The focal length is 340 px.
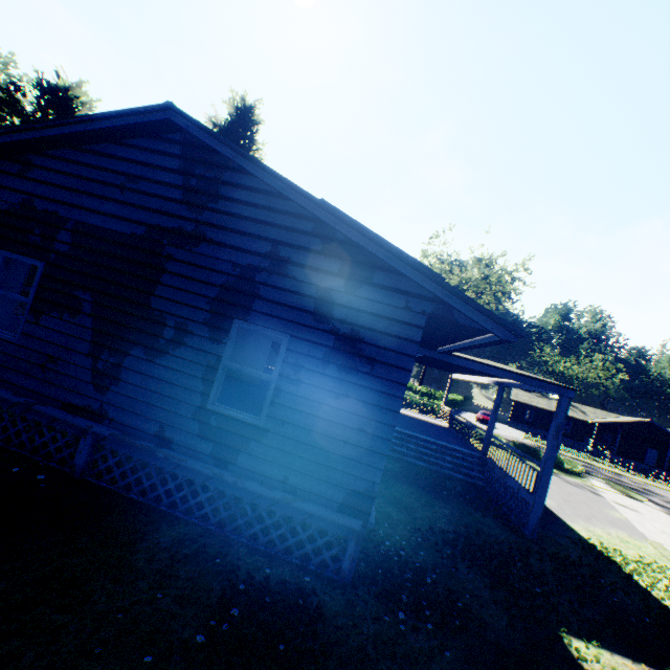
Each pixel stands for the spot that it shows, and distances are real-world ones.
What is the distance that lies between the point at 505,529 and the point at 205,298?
33.1 ft

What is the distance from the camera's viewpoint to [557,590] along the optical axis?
274 inches

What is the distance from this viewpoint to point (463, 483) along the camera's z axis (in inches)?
513

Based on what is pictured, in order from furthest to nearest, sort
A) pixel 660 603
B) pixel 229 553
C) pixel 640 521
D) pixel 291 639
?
1. pixel 640 521
2. pixel 660 603
3. pixel 229 553
4. pixel 291 639

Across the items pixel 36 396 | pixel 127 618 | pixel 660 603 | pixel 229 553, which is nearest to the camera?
pixel 127 618

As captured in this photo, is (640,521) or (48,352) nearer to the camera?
(48,352)

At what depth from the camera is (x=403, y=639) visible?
452 cm

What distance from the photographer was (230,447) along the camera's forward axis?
222 inches

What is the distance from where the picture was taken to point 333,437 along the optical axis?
214 inches

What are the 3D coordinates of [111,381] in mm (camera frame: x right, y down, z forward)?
(-4006, 835, 6004)

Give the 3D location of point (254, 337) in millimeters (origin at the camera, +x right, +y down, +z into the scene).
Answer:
(-3862, 126, 16156)

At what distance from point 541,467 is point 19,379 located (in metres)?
12.7

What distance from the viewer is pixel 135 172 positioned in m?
6.32

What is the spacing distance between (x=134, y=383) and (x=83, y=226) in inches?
126

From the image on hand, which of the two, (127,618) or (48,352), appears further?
(48,352)

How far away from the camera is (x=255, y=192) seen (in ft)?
19.6

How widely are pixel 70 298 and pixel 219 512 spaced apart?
4.84 meters

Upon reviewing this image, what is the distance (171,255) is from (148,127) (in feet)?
7.84

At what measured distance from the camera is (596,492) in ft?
63.6

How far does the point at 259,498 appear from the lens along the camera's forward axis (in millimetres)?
5578

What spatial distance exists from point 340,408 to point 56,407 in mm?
5205

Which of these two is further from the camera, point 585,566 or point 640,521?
point 640,521

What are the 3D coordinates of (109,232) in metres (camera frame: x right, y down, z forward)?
(-4.23, -1.91, 6.28)
